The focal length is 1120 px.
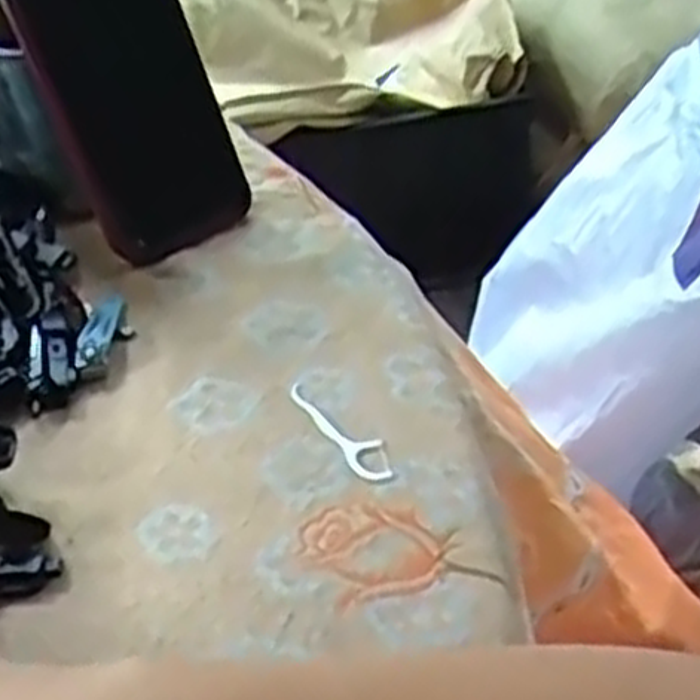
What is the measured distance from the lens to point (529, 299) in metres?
1.105

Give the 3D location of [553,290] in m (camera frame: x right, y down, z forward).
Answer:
(0.190, -0.055, 1.045)

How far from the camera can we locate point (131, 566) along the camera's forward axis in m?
0.409

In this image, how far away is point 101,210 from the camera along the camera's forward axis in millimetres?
561

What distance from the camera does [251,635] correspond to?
37.8 centimetres

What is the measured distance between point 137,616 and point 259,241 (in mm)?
238

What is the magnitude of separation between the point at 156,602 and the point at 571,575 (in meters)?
0.351

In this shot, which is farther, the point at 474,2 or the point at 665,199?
the point at 474,2

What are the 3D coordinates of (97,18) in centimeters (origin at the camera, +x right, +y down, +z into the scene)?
(-11.6, -15.2, 54.2)

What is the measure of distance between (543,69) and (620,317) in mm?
1056

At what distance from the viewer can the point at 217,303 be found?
53.7cm

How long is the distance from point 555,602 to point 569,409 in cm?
32.0

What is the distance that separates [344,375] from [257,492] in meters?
0.074

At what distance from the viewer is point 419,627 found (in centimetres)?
37.1

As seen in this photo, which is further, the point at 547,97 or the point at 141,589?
the point at 547,97

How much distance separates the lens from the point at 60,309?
530 mm

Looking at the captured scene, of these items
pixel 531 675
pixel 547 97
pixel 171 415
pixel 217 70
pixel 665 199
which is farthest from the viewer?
pixel 217 70

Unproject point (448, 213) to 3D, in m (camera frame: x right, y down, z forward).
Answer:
(0.126, -0.173, 1.446)

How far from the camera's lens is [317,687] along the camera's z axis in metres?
0.276

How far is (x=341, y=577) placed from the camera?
15.55 inches

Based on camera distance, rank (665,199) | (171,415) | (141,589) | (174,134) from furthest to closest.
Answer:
(665,199)
(174,134)
(171,415)
(141,589)

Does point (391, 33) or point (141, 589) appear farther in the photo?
point (391, 33)

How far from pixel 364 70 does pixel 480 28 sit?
254 millimetres
